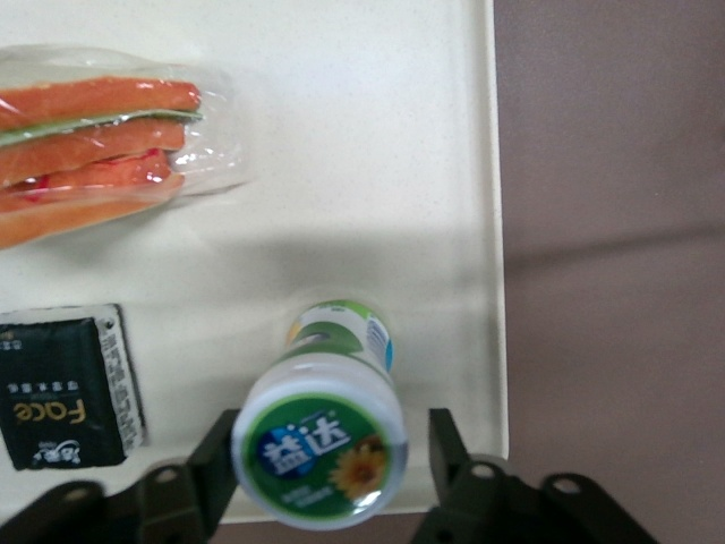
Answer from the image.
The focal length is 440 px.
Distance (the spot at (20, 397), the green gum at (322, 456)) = 16.0 cm.
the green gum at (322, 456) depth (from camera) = 12.9 cm.
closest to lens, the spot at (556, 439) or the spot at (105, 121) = The spot at (105, 121).
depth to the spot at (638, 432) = 21.9 cm.
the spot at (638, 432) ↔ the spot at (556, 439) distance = 4.1 cm.
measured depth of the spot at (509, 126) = 19.0 cm.
